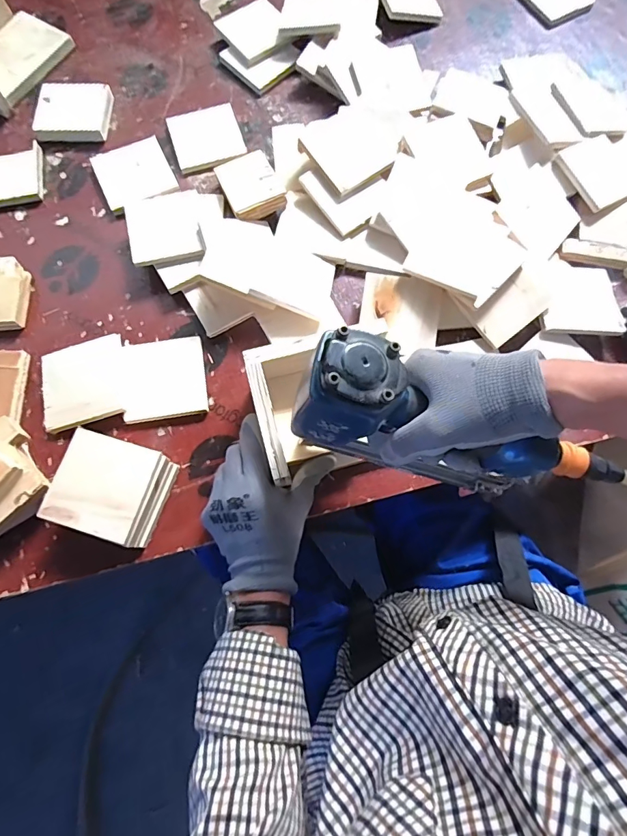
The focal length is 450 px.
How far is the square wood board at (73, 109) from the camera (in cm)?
61.9
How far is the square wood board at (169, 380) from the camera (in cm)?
51.7
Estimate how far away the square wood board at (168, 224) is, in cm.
54.2
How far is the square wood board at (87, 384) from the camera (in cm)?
50.2
